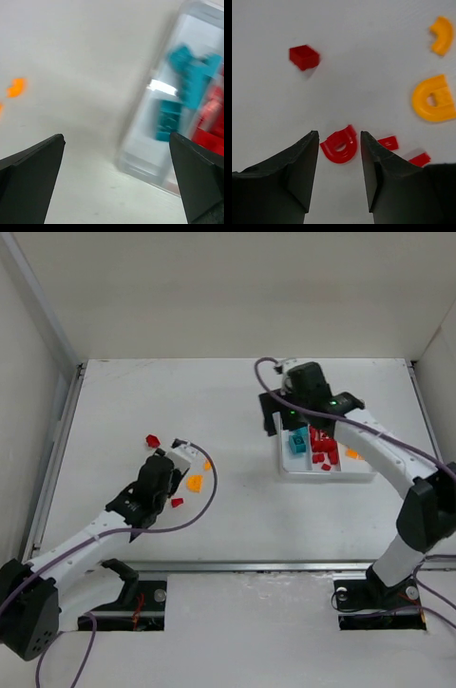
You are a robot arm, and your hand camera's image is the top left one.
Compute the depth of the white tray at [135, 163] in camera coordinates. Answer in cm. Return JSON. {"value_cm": 31.0}
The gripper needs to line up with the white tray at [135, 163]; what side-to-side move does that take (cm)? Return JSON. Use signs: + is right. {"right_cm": 2.8}
